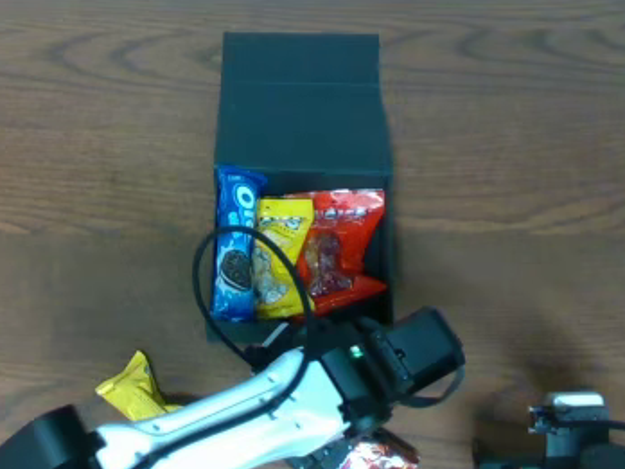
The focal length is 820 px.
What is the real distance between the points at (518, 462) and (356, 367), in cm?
23.8
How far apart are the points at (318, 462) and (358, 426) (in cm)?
17.4
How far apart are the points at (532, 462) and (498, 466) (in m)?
0.03
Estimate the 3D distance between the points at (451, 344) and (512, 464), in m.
0.16
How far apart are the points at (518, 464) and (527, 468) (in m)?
0.008
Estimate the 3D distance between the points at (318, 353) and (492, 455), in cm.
25.9
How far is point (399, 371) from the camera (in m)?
0.62
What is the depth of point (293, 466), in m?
0.75
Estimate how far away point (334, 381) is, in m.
0.55
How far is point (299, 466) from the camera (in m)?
0.75
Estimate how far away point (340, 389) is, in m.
0.55
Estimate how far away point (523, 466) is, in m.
0.71
